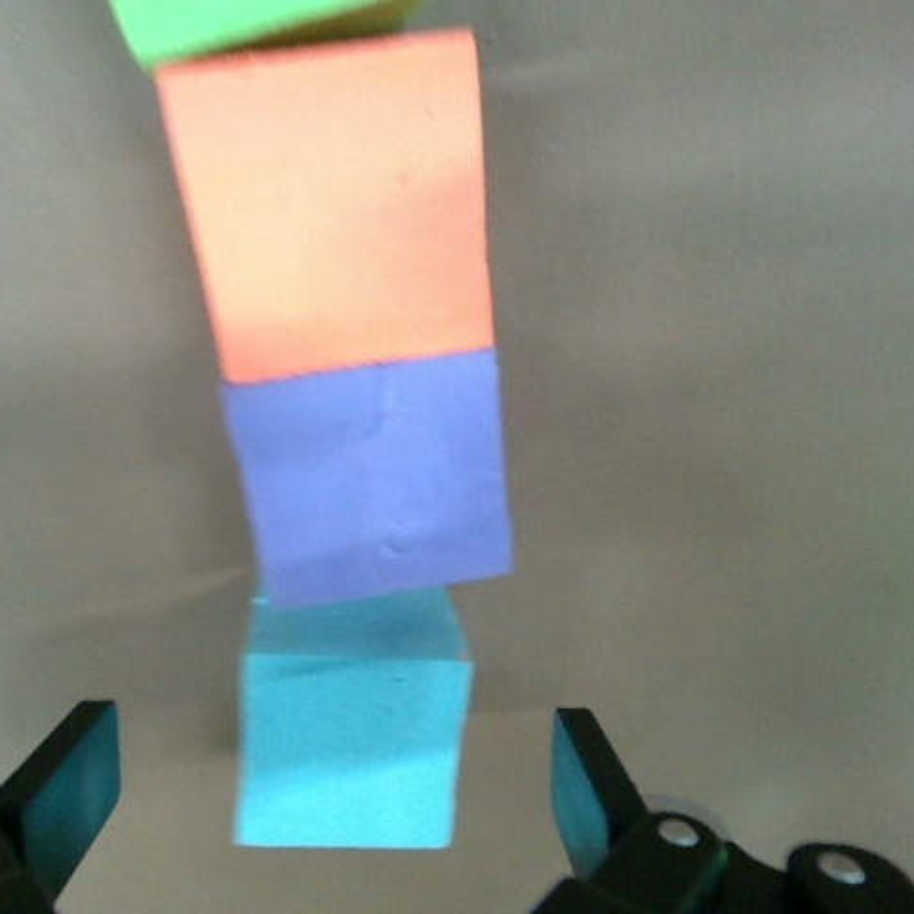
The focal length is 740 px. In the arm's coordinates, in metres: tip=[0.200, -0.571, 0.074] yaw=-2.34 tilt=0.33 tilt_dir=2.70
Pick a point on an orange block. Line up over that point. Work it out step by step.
Orange block: at (328, 160)
Going straight down, the gripper lands at: (331, 674)
Offset right in the picture: about 0.006 m
Offset up in the picture: about 0.120 m
Picture right, in the arm's axes = (cos(yaw), sin(yaw)) = (cos(-2.34), sin(-2.34)) = (-0.696, -0.718)
Picture up, in the arm's axes = (-sin(yaw), cos(yaw)) = (0.718, -0.696)
Move = offset right * picture right + offset up * picture up = 0.006 * (-0.696, -0.718) + 0.120 * (0.718, -0.696) = (0.082, -0.088) m
Target = tip + move = (0.200, -0.571) + (0.082, -0.088) = (0.282, -0.659) m
Length of the move = sqrt(0.082^2 + (-0.088)^2) = 0.120 m
Lined up already (within 0.02 m)? 0.120 >= 0.02, so no
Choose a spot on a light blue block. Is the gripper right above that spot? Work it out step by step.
Light blue block: at (353, 686)
Going straight down, the gripper lands at: (331, 674)
Offset right in the picture: about 0.006 m
Offset up in the picture: about -0.004 m
Picture right, in the arm's axes = (cos(yaw), sin(yaw)) = (cos(-2.34), sin(-2.34)) = (-0.696, -0.718)
Picture up, in the arm's axes = (-sin(yaw), cos(yaw)) = (0.718, -0.696)
Move = offset right * picture right + offset up * picture up = 0.006 * (-0.696, -0.718) + (-0.004) * (0.718, -0.696) = (-0.007, -0.002) m
Target = tip + move = (0.200, -0.571) + (-0.007, -0.002) = (0.193, -0.573) m
Length of the move = sqrt((-0.007)^2 + (-0.002)^2) = 0.007 m
Lined up (within 0.02 m)? 0.007 < 0.02, so yes
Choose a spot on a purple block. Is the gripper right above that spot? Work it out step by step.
Purple block: at (370, 465)
Going straight down, the gripper lands at: (331, 674)
Offset right in the picture: about 0.012 m
Offset up in the picture: about 0.055 m
Picture right, in the arm's axes = (cos(yaw), sin(yaw)) = (cos(-2.34), sin(-2.34)) = (-0.696, -0.718)
Picture up, in the arm's axes = (-sin(yaw), cos(yaw)) = (0.718, -0.696)
Move = offset right * picture right + offset up * picture up = 0.012 * (-0.696, -0.718) + 0.055 * (0.718, -0.696) = (0.031, -0.047) m
Target = tip + move = (0.200, -0.571) + (0.031, -0.047) = (0.231, -0.618) m
Length of the move = sqrt(0.031^2 + (-0.047)^2) = 0.056 m
Lined up (within 0.02 m)? 0.056 >= 0.02, so no
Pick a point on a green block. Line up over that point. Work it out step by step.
Green block: at (162, 29)
Going straight down, the gripper lands at: (331, 674)
Offset right in the picture: about -0.022 m
Offset up in the picture: about 0.143 m
Picture right, in the arm's axes = (cos(yaw), sin(yaw)) = (cos(-2.34), sin(-2.34)) = (-0.696, -0.718)
Picture up, in the arm's axes = (-sin(yaw), cos(yaw)) = (0.718, -0.696)
Move = offset right * picture right + offset up * picture up = -0.022 * (-0.696, -0.718) + 0.143 * (0.718, -0.696) = (0.118, -0.084) m
Target = tip + move = (0.200, -0.571) + (0.118, -0.084) = (0.318, -0.655) m
Length of the move = sqrt(0.118^2 + (-0.084)^2) = 0.145 m
Lined up already (within 0.02 m)? 0.145 >= 0.02, so no
